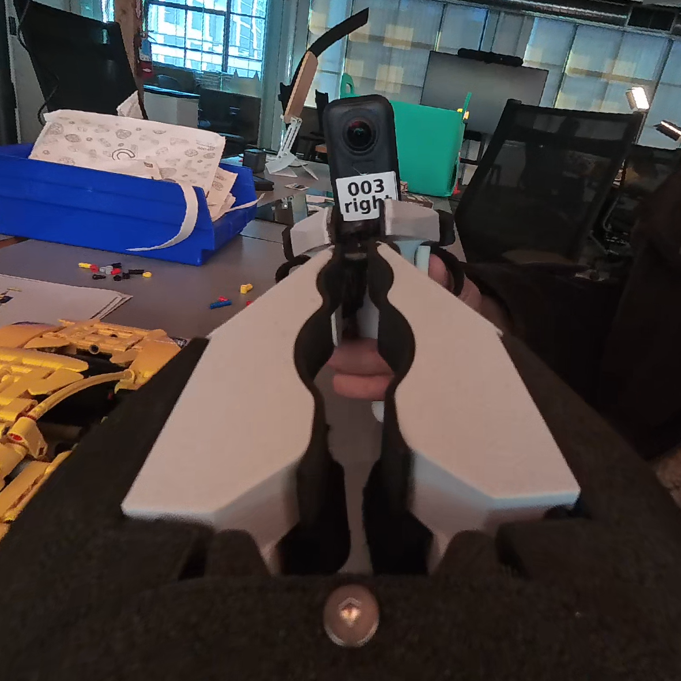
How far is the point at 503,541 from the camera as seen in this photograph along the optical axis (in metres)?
0.064

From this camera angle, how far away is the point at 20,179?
548mm

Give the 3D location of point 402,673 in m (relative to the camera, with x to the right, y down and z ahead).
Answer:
(0.006, 0.032, 0.049)

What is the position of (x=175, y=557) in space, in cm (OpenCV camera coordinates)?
(-2.0, 2.7, 6.3)

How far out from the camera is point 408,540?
243mm

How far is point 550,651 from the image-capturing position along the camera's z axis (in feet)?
0.163

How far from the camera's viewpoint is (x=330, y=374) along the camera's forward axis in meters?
0.400

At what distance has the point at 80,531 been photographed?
0.217ft

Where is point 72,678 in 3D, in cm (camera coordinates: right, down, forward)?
(-2.6, 3.2, 5.0)

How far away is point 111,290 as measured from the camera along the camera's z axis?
48.5cm

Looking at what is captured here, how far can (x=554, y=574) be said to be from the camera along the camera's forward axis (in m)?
0.059

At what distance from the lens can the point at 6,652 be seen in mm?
56
